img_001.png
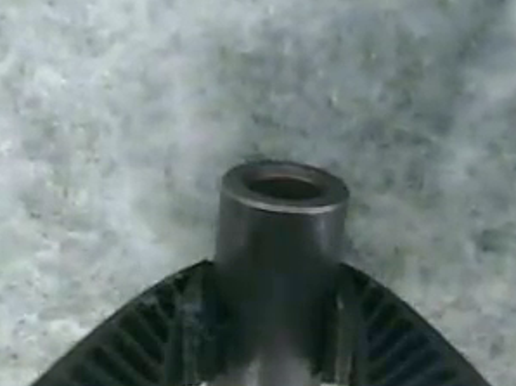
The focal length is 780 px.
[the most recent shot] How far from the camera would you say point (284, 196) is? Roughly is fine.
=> 11 cm
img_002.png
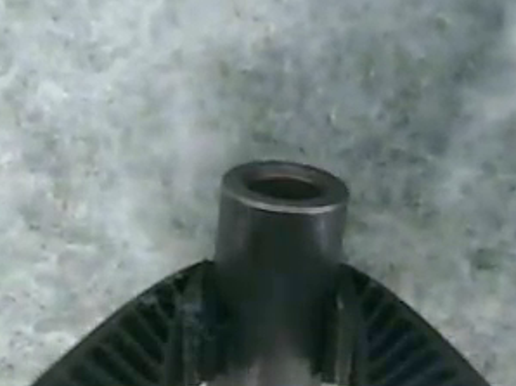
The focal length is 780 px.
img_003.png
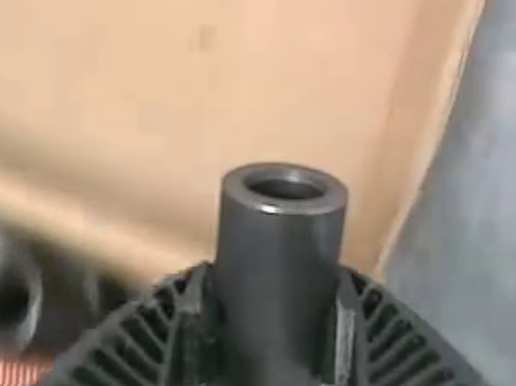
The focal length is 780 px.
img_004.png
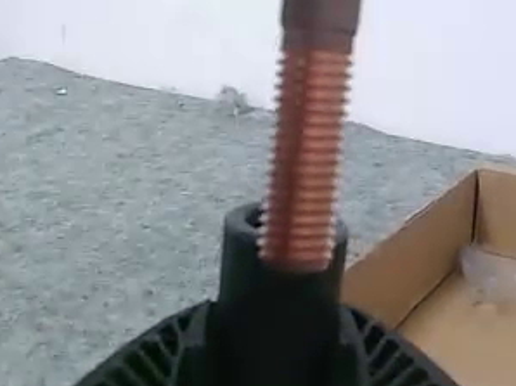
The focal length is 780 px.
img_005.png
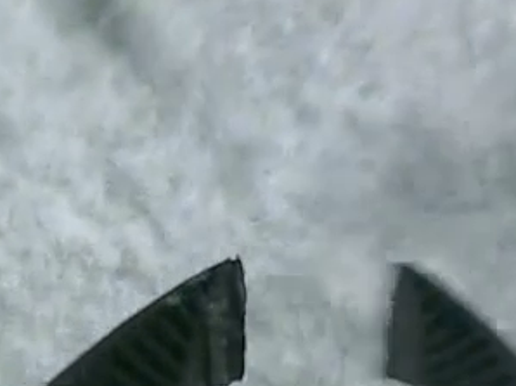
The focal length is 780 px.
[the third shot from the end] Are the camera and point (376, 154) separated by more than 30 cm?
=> no
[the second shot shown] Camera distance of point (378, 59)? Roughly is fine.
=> 12 cm
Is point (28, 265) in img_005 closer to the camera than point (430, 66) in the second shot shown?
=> no
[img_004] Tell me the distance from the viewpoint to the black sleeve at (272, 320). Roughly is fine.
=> 11 cm
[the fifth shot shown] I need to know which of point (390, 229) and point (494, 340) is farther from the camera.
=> point (390, 229)
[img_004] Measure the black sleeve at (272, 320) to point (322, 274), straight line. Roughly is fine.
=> 1 cm
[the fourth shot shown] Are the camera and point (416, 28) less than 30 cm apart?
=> no
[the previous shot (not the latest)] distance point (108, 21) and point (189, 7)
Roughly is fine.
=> 9 cm
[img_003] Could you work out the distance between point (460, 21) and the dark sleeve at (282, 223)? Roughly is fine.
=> 12 cm
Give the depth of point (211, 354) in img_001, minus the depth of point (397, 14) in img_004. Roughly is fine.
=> -36 cm
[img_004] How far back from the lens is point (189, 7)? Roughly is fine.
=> 58 cm
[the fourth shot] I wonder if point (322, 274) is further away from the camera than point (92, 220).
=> no
